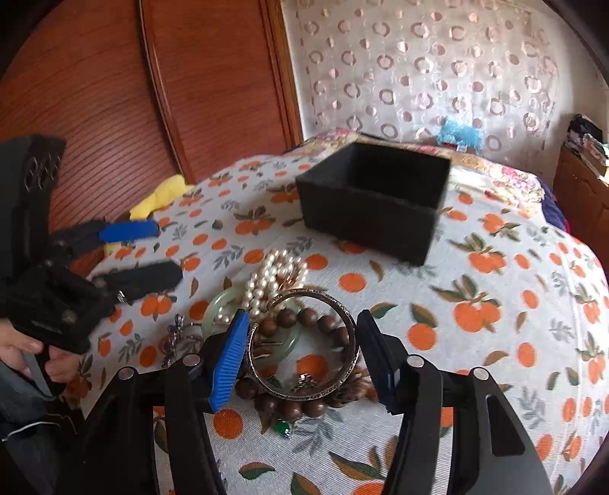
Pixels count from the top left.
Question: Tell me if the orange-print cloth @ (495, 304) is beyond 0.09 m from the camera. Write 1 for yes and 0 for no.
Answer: 1

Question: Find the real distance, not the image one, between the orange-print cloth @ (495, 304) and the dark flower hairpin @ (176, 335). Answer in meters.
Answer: 0.253 m

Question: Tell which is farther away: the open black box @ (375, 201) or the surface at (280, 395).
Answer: The open black box @ (375, 201)

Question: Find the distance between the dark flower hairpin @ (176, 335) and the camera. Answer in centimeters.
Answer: 15.5 cm

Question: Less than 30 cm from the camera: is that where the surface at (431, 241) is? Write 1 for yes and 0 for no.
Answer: 1

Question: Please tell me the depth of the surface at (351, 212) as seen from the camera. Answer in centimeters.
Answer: 19.1 cm

